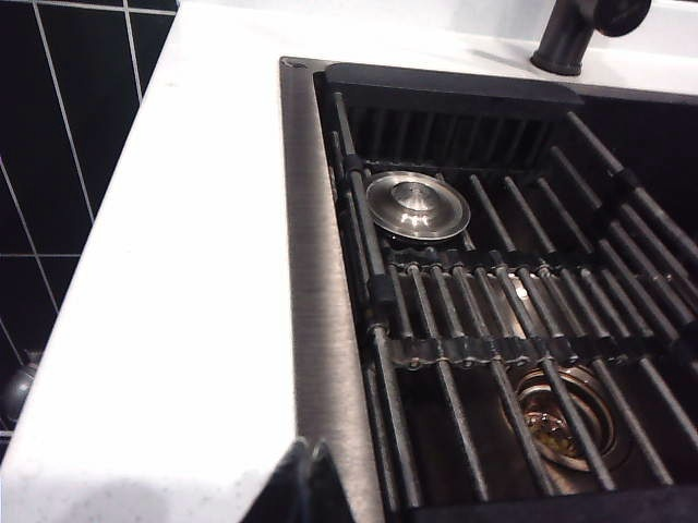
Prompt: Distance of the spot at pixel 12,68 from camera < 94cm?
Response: Yes

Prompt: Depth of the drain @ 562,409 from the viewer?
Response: 27.0cm

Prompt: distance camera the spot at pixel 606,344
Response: 30.1cm

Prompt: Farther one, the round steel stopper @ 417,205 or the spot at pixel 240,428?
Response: The round steel stopper @ 417,205

